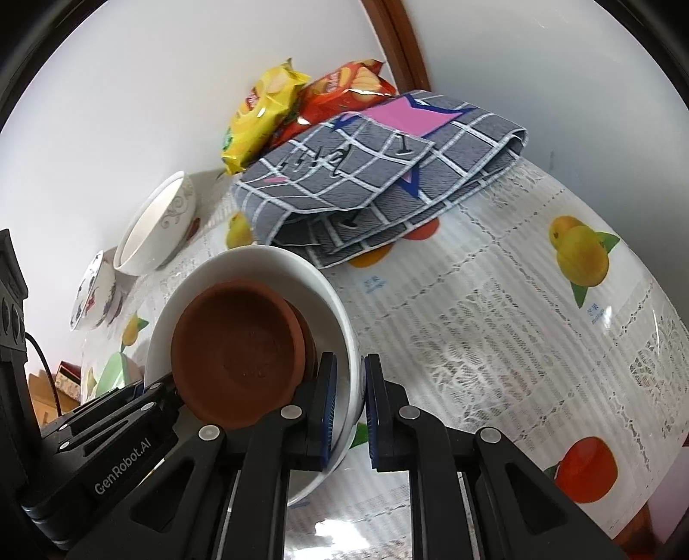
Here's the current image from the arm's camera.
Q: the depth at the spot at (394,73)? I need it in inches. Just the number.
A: 15.5
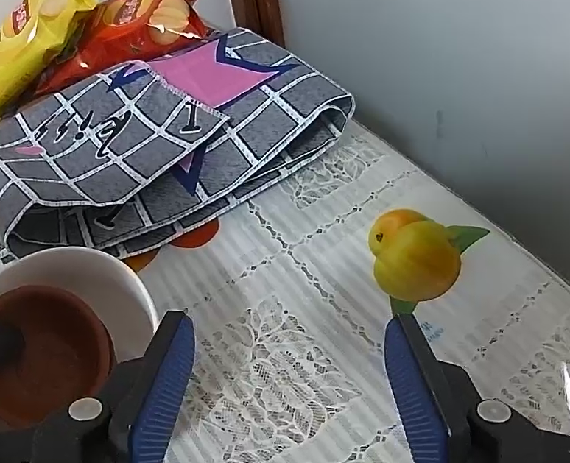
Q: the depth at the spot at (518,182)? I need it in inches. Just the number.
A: 15.4
